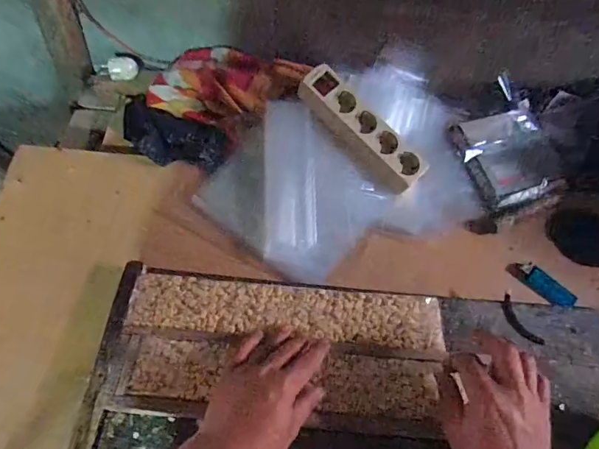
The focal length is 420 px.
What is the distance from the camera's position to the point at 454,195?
2.143 ft

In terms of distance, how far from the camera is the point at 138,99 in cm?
71.5

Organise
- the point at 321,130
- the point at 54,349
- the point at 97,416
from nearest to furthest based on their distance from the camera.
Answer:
the point at 97,416, the point at 54,349, the point at 321,130

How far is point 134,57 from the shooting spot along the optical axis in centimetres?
72.8

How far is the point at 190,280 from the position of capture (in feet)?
1.687

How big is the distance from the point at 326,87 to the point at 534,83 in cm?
34.6

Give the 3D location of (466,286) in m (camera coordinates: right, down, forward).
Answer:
(0.233, 0.087, 0.591)

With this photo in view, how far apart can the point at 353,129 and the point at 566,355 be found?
0.409 metres

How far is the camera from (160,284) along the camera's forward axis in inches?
20.07

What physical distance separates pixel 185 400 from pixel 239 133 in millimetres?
389

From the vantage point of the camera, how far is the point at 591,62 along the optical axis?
659mm

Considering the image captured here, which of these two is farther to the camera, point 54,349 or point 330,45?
point 330,45

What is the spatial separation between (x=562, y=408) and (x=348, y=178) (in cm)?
39.4

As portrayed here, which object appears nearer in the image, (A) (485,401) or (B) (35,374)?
(A) (485,401)

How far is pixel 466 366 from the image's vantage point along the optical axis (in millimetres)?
402

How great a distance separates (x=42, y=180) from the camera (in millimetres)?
610

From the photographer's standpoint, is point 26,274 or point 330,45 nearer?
point 26,274

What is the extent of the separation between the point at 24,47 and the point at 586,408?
3.709 feet

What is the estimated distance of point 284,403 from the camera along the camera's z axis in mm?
392

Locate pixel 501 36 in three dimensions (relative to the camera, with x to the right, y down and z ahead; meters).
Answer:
(0.318, -0.297, 0.668)

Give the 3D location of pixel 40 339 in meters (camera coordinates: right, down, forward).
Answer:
(-0.314, 0.140, 0.506)

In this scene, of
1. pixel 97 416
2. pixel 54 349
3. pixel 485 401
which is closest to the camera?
pixel 485 401

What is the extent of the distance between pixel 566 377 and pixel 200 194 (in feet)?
1.765
